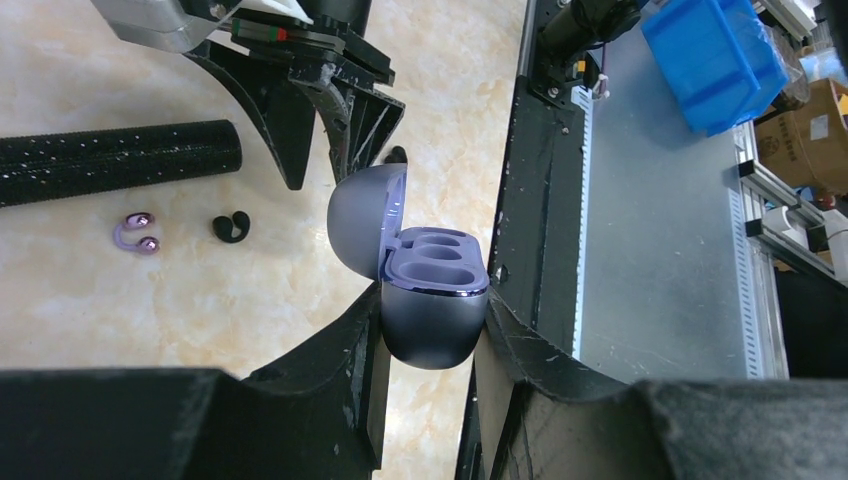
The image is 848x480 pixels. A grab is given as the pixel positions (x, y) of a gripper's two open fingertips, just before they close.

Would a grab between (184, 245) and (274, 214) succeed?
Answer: Yes

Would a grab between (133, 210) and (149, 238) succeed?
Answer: Yes

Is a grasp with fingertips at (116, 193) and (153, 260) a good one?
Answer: No

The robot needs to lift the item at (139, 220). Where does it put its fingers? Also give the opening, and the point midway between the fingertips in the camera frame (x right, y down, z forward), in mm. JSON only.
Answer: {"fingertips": [[128, 205], [147, 245]], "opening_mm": 31, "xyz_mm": [-201, -10, 293]}

